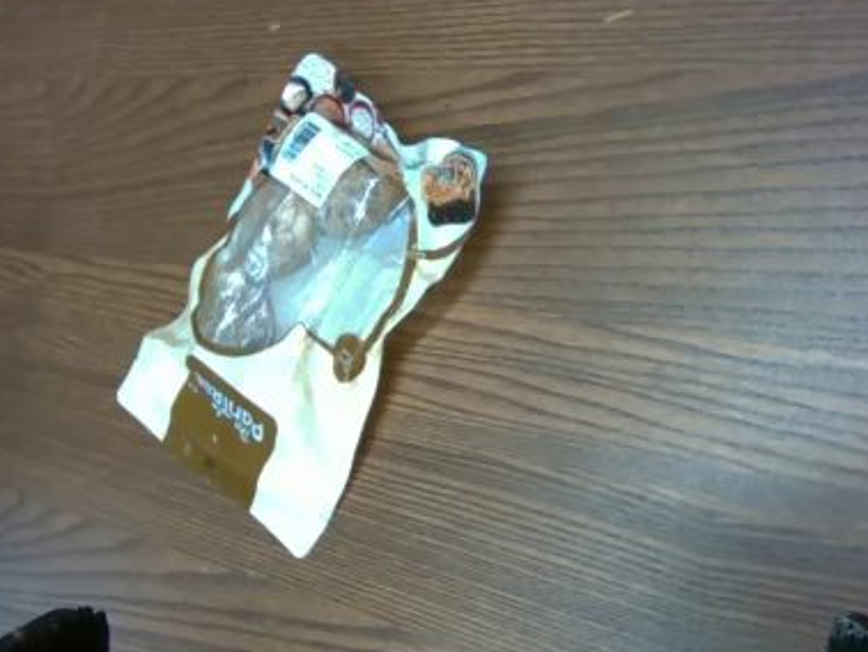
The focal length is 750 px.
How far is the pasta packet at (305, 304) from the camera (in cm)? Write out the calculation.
Actual span ~ 21.2 cm
Endpoints: (209, 478), (397, 141)
Span in pixels = sqrt((397 - 209)**2 + (478 - 141)**2) = 386 px
Depth = focal length * actual span / span in pixels = 750 * 21.2 / 386 = 41.2 cm
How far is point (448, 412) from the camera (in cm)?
37.0
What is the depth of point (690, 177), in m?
0.333
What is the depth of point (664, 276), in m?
0.333
